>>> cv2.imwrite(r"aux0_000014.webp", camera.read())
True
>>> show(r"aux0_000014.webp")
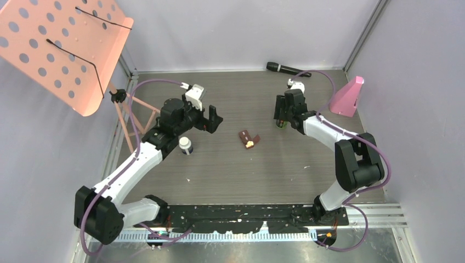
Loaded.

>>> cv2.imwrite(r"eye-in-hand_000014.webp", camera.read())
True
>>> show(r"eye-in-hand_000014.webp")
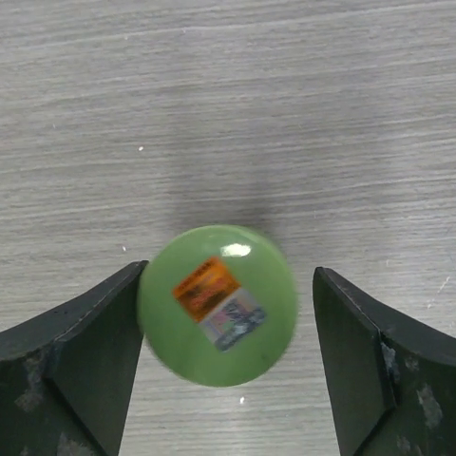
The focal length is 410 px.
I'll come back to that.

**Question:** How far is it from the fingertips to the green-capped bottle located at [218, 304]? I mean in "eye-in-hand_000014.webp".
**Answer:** 2.4 centimeters

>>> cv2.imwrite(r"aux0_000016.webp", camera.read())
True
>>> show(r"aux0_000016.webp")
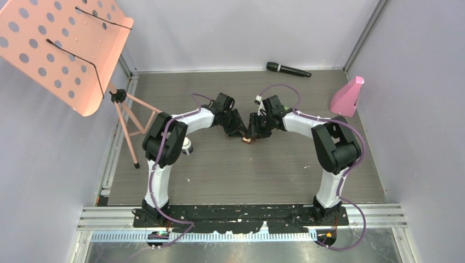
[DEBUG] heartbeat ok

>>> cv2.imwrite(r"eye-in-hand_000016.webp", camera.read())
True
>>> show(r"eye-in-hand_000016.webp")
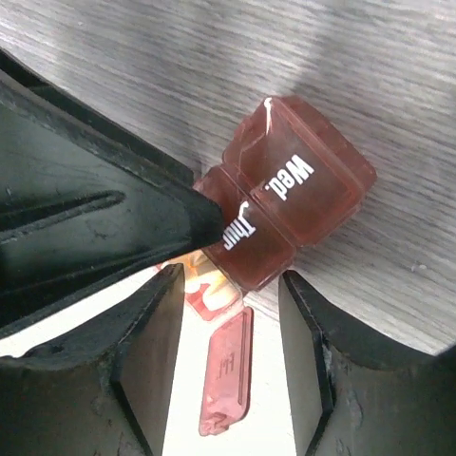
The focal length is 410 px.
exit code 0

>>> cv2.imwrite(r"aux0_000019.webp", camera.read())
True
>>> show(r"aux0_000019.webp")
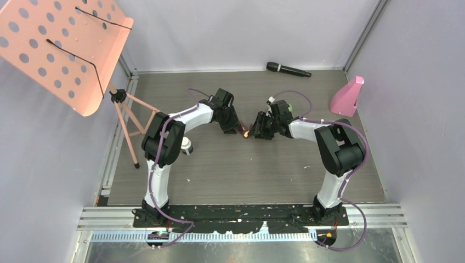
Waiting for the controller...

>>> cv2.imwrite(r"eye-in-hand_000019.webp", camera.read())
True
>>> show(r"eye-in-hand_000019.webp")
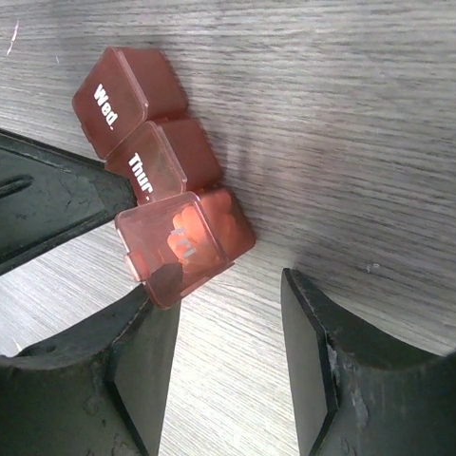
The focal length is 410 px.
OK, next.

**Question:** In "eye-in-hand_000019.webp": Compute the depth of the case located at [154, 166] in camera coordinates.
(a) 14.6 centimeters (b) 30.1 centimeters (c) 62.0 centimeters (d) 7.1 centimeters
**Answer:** a

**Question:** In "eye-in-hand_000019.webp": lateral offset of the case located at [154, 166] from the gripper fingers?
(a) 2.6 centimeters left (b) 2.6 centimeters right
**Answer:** a

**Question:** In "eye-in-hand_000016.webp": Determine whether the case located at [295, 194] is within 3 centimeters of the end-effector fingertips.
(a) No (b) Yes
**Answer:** a

